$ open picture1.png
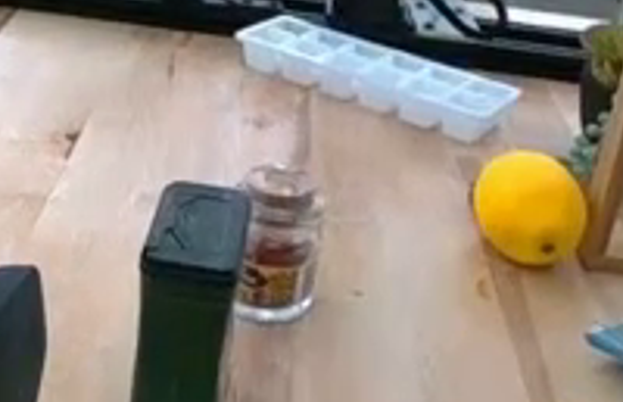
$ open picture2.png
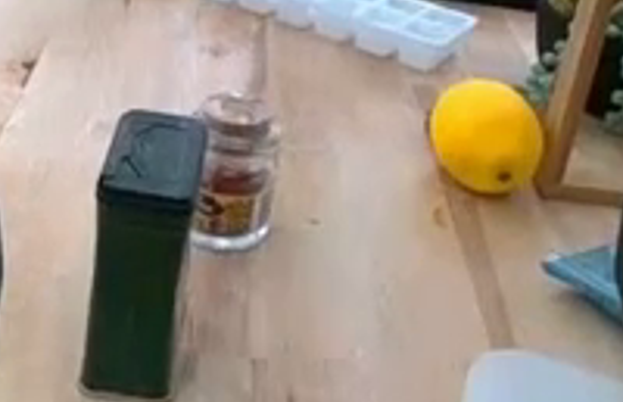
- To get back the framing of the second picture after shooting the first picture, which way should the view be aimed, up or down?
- down
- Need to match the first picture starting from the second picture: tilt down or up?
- up
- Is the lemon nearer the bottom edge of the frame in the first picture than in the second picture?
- yes
